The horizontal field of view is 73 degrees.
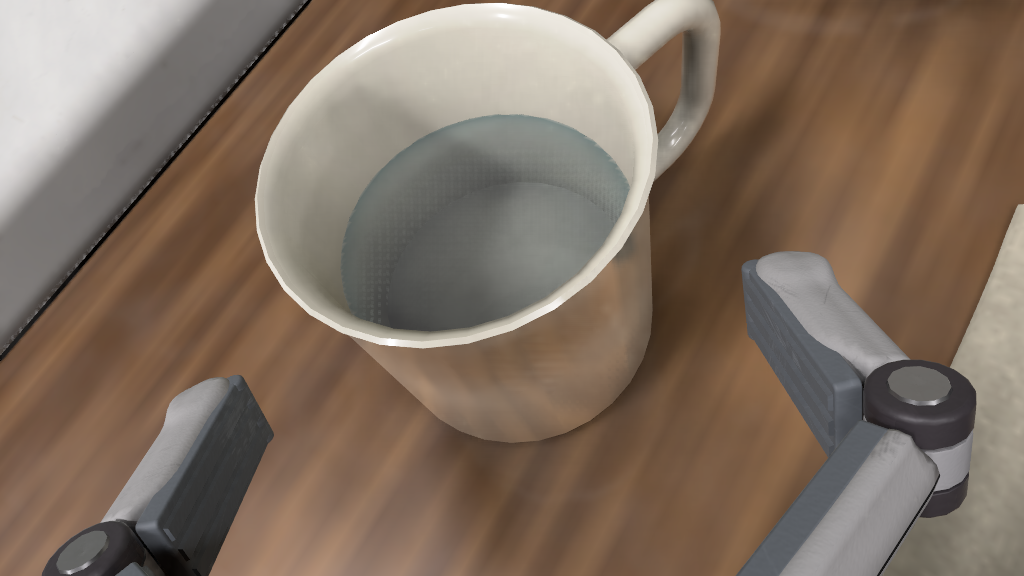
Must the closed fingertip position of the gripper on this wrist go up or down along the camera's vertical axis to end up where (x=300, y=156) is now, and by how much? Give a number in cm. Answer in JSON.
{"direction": "up", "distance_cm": 4.0}

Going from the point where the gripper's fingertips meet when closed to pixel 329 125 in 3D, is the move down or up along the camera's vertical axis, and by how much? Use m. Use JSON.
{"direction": "up", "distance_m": 0.048}

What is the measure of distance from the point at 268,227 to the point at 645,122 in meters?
0.075

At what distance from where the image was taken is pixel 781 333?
104mm

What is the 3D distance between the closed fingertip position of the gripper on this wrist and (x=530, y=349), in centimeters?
0.7

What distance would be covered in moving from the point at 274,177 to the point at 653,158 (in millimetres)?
76

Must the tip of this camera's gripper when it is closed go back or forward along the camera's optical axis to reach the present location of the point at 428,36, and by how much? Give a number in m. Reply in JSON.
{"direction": "forward", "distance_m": 0.024}

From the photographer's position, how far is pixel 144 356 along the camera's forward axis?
0.736 ft

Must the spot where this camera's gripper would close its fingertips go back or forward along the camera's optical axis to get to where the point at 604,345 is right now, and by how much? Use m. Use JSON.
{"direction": "forward", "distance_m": 0.021}

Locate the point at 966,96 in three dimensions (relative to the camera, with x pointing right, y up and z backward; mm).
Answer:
(136, 57, -208)

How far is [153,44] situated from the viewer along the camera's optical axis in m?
0.303

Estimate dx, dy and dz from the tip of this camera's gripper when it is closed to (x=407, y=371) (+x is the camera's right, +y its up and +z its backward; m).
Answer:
(-0.018, -0.006, -0.012)

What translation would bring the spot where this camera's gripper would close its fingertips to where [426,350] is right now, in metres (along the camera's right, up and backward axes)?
(-0.012, 0.000, 0.005)

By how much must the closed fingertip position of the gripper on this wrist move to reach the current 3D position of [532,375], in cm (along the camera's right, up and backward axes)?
(0.8, -0.6, -1.2)

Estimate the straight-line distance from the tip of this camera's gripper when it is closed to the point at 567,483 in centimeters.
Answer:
6.8

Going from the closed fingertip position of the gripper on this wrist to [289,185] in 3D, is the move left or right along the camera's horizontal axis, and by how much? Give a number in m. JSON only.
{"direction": "left", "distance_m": 0.043}

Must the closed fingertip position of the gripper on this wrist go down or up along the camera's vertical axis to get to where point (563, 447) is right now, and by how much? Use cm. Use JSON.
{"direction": "down", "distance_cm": 3.1}

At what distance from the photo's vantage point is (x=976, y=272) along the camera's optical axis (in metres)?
0.184

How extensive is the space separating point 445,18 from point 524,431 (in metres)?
0.100

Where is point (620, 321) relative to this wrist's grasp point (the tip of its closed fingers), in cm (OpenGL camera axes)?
(2.7, 0.4, -1.9)
